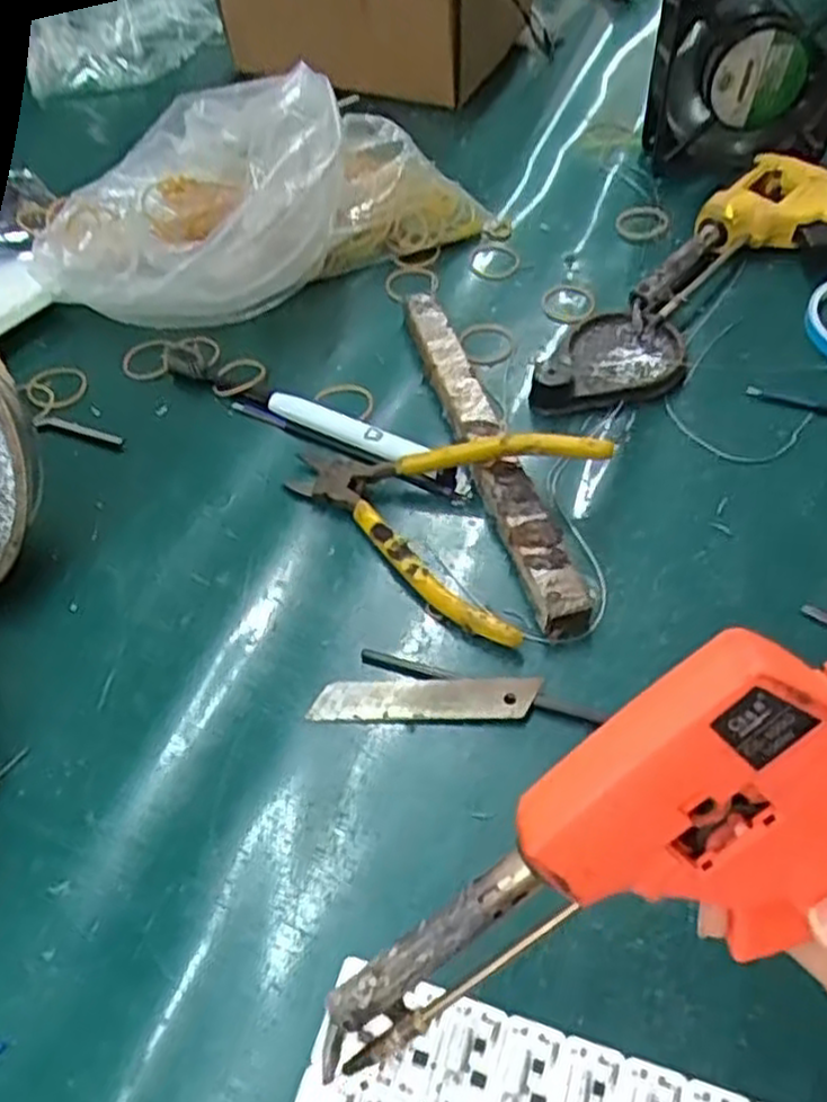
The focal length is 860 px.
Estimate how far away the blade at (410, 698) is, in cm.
36.2
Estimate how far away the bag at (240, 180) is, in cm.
50.1
